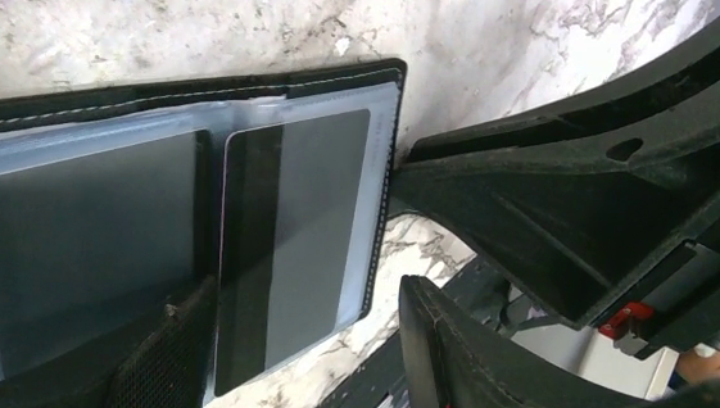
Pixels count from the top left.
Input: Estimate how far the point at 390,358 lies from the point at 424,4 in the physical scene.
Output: 0.172 m.
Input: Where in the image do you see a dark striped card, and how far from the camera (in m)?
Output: 293,225, 0.163 m
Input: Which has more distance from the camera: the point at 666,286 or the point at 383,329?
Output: The point at 383,329.
